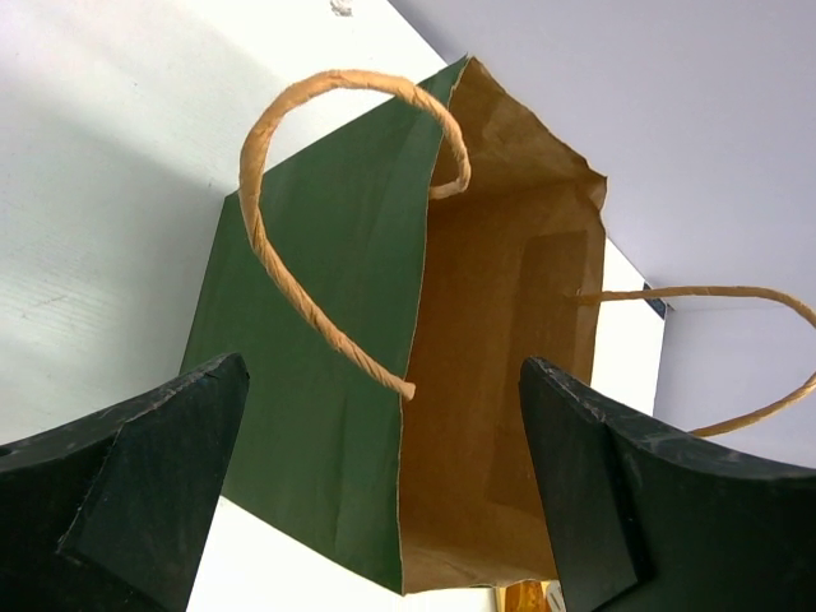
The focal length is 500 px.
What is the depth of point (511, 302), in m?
0.296
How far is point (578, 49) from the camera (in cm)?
53.3
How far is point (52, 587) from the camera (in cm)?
7.2
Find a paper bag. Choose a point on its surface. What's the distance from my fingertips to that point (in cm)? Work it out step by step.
Where the fingertips would meet: at (380, 367), depth ≈ 14.9 cm
Paper bag: at (415, 494), depth ≈ 29.1 cm
Forward = object depth - fingertip depth = 29.1 - 14.9 = 14.2 cm
Right of the fingertips ≈ 1.5 cm
Down from the fingertips ≈ 9.0 cm
Distance = √(forward² + right² + down²) = √(14.2² + 1.5² + 9.0²) = 16.9 cm
